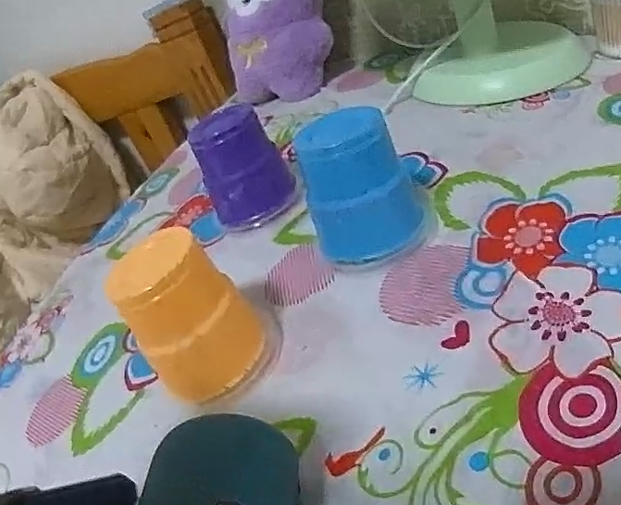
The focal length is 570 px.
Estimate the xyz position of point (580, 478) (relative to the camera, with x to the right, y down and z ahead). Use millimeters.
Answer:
(100, 84, 184)

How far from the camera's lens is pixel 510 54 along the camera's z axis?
1.540 feet

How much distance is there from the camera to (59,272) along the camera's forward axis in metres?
0.746

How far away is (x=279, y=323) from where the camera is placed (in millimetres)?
329

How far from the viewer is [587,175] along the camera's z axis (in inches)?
12.90

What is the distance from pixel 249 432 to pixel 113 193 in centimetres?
78.2

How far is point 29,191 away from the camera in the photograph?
757mm

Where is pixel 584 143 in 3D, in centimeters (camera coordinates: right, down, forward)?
(18.4, -8.2, 35.8)

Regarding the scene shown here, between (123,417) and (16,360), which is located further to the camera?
(16,360)

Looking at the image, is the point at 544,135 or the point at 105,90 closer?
the point at 544,135

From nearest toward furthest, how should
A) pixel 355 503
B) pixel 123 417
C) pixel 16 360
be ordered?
pixel 355 503
pixel 123 417
pixel 16 360

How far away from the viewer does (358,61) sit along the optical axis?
656mm

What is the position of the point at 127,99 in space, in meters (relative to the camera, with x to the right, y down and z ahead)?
(-0.285, -0.238, 0.822)

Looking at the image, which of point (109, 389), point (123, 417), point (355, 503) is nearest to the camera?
point (355, 503)

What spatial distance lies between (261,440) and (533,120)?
0.317 meters

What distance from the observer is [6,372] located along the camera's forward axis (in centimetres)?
43.8

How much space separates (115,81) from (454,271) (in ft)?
2.260

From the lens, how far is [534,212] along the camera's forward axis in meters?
0.317

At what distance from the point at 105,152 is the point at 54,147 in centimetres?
10.0

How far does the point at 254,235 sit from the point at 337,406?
0.187 metres

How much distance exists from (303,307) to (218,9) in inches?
21.14

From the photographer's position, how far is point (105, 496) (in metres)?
0.215

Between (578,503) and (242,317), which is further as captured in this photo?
(242,317)
